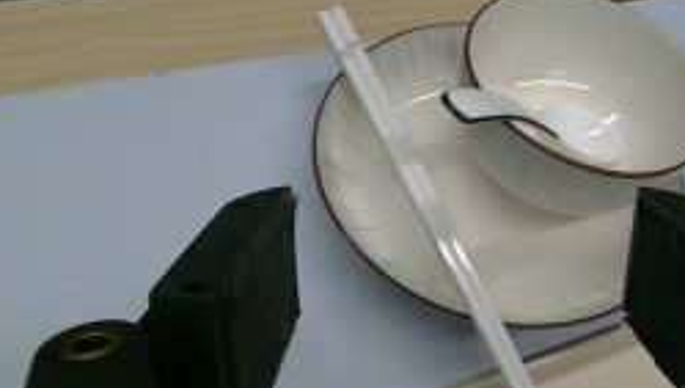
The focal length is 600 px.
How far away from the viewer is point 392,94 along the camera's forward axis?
323 millimetres

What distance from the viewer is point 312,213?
11.62 inches

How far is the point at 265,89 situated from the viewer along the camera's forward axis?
34.1 centimetres

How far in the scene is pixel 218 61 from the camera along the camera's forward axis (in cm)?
38.2

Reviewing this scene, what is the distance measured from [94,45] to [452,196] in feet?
0.78

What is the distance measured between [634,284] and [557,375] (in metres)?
0.17

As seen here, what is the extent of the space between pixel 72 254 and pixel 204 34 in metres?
0.17

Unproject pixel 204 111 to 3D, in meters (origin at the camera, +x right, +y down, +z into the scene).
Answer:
(-0.071, -0.043, 0.331)

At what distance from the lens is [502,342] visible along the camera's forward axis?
0.715 feet

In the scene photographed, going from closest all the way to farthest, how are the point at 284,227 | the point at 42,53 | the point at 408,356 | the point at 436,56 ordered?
the point at 284,227, the point at 408,356, the point at 436,56, the point at 42,53

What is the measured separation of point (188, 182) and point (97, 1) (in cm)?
17.3

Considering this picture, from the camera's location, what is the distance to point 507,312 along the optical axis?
24.9 centimetres

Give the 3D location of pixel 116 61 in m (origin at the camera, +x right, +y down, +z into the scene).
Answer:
(-0.131, -0.077, 0.378)

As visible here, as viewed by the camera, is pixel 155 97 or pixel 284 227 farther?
pixel 155 97

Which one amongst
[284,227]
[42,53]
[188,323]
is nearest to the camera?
[188,323]

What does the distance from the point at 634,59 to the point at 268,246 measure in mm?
260

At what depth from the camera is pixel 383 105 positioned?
0.29 metres

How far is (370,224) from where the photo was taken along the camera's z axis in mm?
278

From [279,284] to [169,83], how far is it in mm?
270

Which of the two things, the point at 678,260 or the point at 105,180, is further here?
the point at 105,180

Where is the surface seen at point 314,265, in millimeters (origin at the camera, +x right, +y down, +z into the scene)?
(-12, 33, 279)

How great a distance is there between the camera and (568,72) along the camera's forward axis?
0.30m

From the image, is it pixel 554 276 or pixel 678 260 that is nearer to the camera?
pixel 678 260
